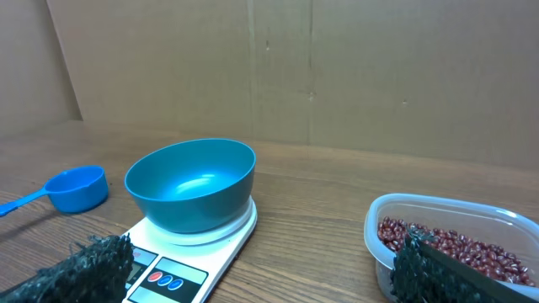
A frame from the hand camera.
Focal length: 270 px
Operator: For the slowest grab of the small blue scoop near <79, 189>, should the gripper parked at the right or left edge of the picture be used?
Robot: Right
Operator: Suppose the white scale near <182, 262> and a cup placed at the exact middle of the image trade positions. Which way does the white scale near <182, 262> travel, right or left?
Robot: Right
